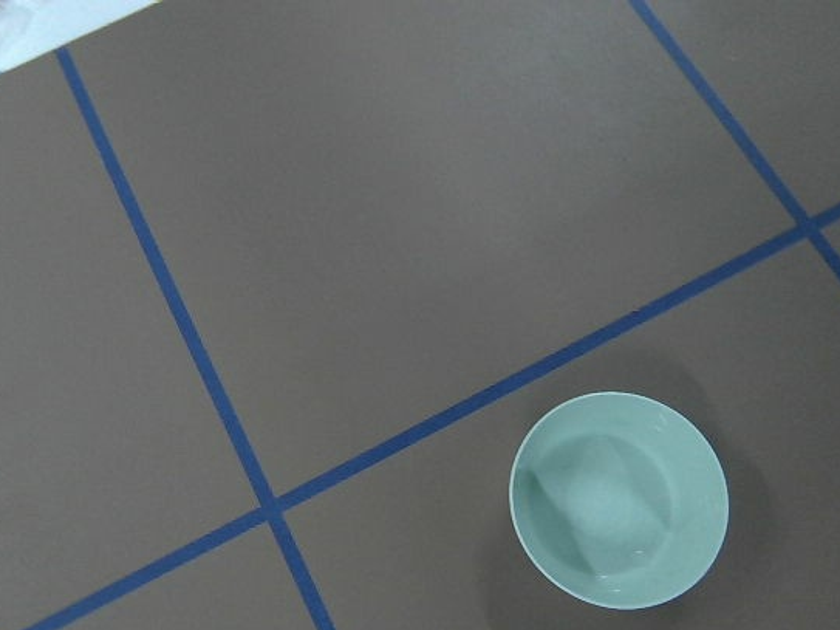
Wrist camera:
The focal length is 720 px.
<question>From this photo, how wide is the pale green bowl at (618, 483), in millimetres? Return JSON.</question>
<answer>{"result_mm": 122}</answer>
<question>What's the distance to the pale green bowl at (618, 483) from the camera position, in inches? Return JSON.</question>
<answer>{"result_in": 17.1}</answer>
